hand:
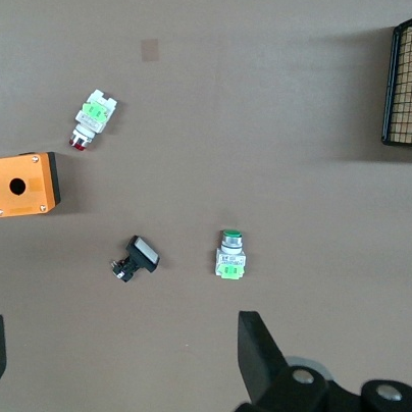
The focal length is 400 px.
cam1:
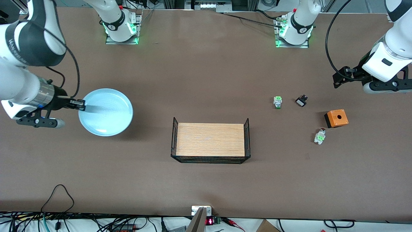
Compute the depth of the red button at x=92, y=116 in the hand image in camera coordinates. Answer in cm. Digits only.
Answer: 53
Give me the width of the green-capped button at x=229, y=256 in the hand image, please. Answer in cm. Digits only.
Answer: 4
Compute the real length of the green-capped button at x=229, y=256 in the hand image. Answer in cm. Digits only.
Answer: 7
